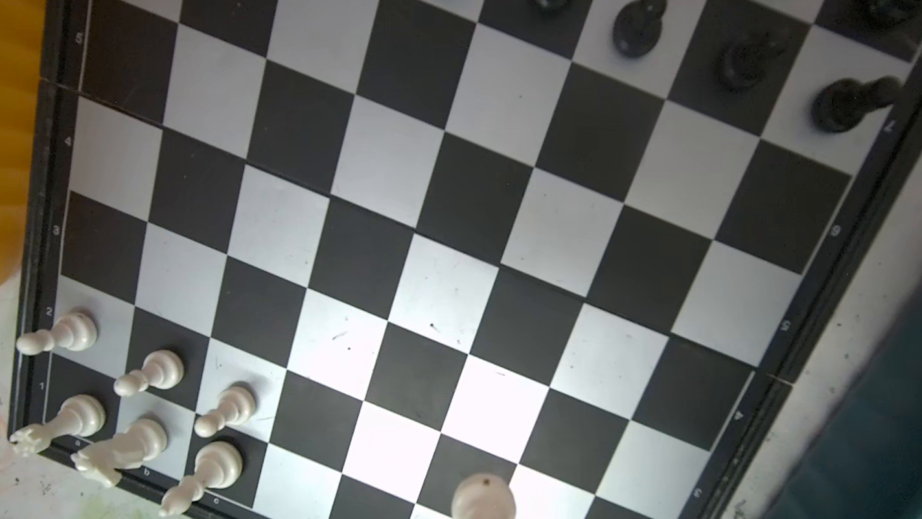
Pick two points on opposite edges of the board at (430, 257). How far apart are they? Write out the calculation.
Actual size: about 32.7 cm
Edges: (29, 221), (839, 294)
Apparent size = sqrt((839 - 29)^2 + (294 - 221)^2) = 813 px
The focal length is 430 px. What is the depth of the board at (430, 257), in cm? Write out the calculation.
Depth = focal length * actual size / apparent size = 430 * 32.7 / 813 = 17.3 cm
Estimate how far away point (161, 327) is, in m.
0.190
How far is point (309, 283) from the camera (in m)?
0.180
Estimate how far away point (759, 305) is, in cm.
16.6
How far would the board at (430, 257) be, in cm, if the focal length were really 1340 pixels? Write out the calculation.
Depth = focal length * actual size / apparent size = 1340 * 32.7 / 813 = 53.9 cm
